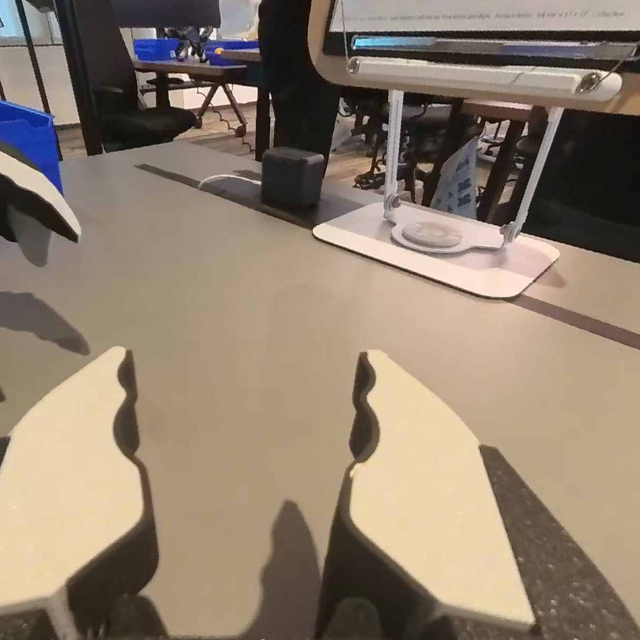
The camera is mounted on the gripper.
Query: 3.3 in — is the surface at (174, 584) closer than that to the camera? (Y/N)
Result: N.
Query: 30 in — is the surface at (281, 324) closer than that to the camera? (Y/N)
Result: Y.
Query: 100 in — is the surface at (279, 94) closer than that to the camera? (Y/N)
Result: Y.
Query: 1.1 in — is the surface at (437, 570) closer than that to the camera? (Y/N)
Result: N.
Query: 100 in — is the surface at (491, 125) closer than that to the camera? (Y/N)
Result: N.
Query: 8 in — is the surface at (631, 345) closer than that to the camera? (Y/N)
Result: N.
